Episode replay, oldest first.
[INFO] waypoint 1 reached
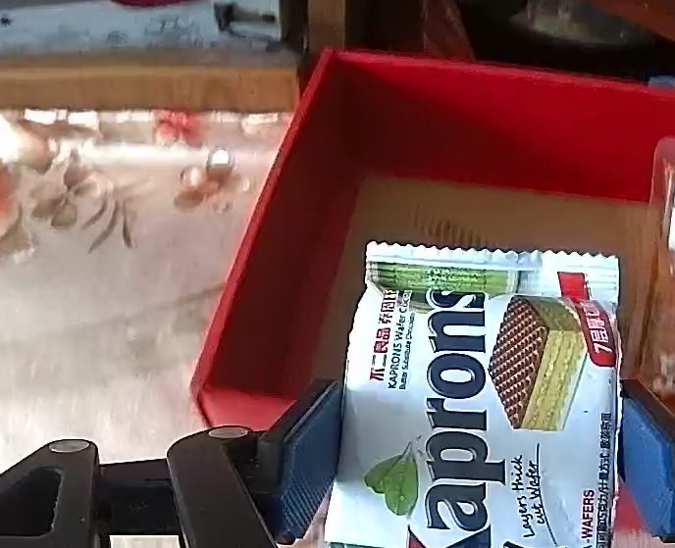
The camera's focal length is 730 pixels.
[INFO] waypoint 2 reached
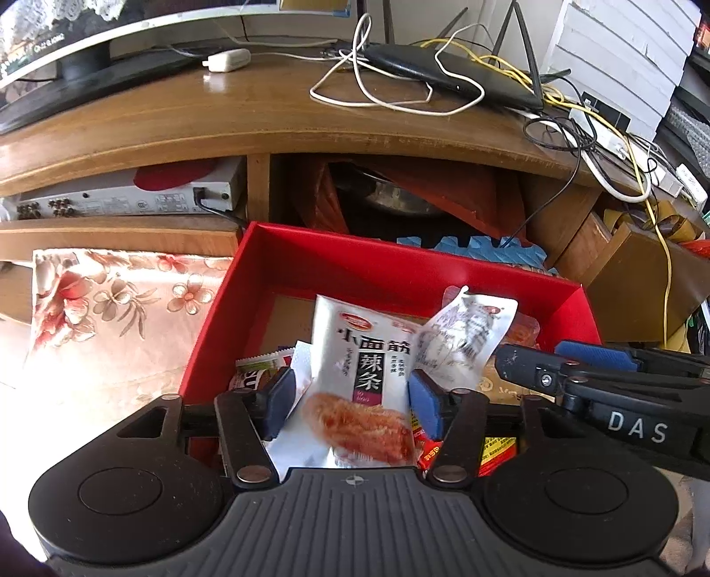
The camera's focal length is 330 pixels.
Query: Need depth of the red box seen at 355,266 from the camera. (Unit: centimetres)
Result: 25.4 centimeters
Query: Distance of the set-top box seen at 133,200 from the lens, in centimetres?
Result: 26.1 centimeters
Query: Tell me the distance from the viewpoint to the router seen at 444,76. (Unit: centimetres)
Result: 30.6 centimeters
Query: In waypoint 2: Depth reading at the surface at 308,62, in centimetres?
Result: 36.1 centimeters
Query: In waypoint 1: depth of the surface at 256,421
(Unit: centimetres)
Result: 22.3 centimeters
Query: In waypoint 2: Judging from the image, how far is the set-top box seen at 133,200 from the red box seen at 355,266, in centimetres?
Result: 22.8 centimeters
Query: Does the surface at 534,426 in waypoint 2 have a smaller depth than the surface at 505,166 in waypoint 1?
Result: yes
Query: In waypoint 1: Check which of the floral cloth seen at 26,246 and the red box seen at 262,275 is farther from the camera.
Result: the floral cloth
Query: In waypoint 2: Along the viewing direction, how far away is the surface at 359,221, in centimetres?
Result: 38.0 centimeters
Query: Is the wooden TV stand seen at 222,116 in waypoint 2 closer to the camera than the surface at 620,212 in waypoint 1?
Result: yes
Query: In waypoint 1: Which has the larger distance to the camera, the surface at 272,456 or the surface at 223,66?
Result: the surface at 223,66
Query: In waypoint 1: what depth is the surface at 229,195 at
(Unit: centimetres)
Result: 37.2 centimeters
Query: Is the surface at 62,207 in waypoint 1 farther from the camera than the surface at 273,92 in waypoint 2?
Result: yes
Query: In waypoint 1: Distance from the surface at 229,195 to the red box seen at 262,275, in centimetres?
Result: 11.4 centimeters
